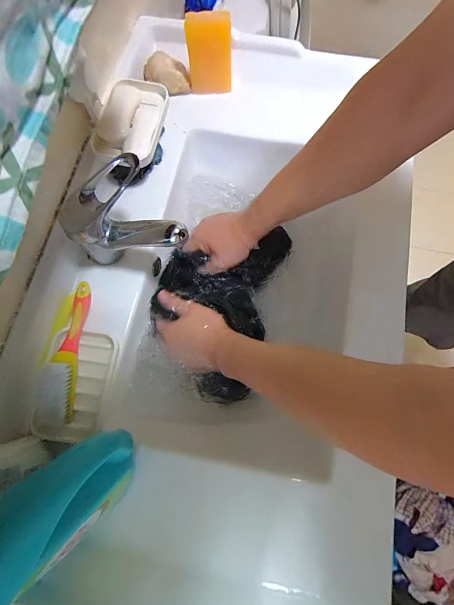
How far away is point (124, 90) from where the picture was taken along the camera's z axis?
434mm

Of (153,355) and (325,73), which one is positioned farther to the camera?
(325,73)

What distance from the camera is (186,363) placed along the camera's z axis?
433 millimetres

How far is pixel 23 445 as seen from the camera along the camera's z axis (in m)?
0.344

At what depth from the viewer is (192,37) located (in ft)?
1.462

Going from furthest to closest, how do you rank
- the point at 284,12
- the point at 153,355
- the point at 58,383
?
1. the point at 284,12
2. the point at 153,355
3. the point at 58,383

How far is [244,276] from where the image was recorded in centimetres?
51.0

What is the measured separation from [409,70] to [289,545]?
1.713ft

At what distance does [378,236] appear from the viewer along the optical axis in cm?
47.1

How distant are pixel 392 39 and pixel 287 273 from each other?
1.136m

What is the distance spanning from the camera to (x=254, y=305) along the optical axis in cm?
52.3

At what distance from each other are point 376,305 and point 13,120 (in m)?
0.457

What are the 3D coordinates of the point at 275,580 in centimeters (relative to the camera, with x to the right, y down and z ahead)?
(5.3, 30.4, 33.9)

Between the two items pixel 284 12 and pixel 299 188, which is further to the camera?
pixel 284 12

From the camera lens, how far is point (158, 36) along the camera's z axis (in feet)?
1.696

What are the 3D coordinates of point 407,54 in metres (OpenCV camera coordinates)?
(0.161, -0.221, 0.277)

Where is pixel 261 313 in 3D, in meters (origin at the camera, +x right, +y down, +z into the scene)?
(0.058, 0.019, 0.518)

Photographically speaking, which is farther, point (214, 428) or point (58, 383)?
point (214, 428)

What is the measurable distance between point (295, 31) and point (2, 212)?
2.814 ft

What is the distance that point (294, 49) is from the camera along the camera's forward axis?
50.7 centimetres

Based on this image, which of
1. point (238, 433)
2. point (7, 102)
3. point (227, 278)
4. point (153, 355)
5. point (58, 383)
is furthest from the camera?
point (227, 278)

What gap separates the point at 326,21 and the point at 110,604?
156.2cm

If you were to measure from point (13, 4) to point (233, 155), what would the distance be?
0.445 meters
